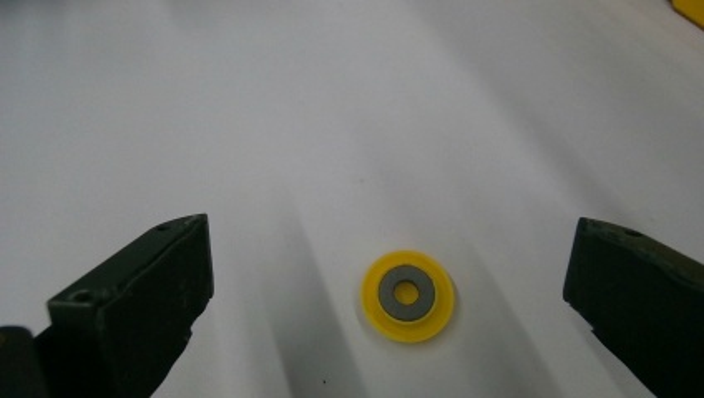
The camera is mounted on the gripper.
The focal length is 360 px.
Any idea how wide the small yellow wheel near (407, 294) is (cm)? Just the number. -> 3
Guess how far the small yellow wheel near (407, 294) is from the lens. Measure in cm. Just the number. -> 12
